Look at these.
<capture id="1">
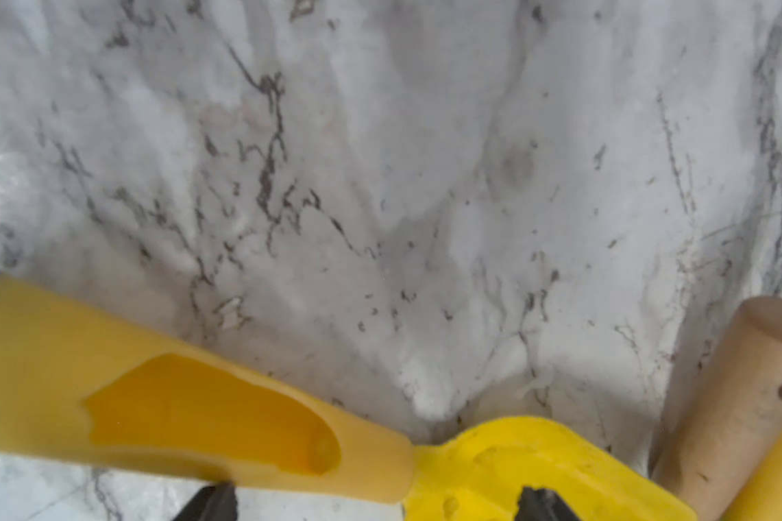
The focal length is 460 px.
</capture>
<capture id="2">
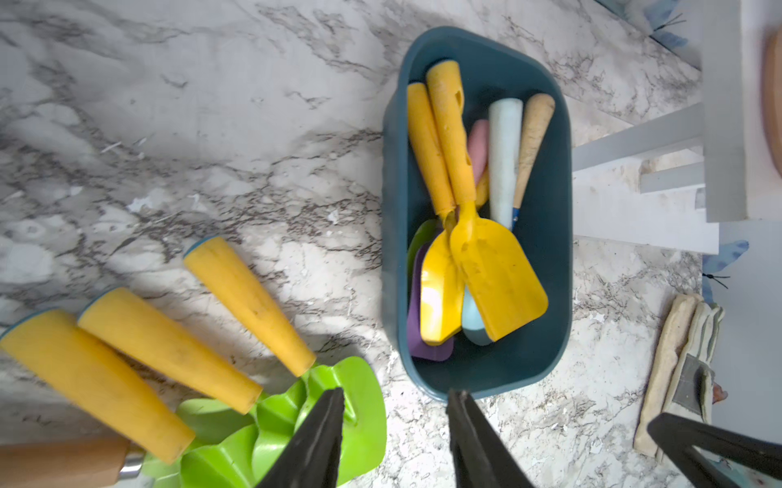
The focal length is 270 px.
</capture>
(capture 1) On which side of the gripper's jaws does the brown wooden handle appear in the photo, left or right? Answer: right
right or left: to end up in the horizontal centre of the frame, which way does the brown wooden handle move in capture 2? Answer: right
